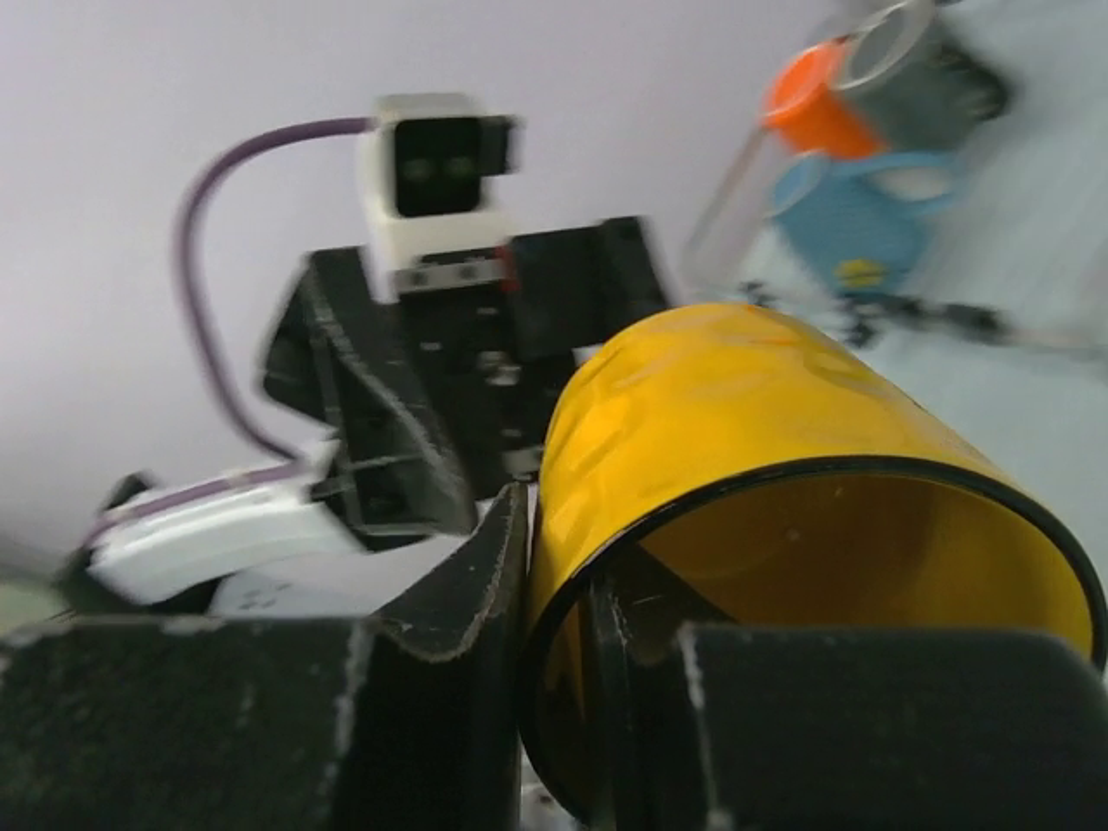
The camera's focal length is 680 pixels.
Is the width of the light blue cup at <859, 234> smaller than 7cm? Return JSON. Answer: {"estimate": false}
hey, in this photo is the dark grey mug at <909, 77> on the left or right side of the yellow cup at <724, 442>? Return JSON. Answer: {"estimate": "right"}
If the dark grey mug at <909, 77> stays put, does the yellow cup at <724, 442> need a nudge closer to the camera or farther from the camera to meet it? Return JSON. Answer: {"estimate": "farther"}
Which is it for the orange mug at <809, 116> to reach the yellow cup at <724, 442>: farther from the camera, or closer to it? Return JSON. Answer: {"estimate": "closer"}
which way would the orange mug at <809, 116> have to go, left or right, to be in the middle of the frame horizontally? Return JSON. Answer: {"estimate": "left"}
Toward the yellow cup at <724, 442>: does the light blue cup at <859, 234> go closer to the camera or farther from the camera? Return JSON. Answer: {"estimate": "closer"}
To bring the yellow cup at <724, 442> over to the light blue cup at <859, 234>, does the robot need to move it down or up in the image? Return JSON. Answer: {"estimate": "up"}
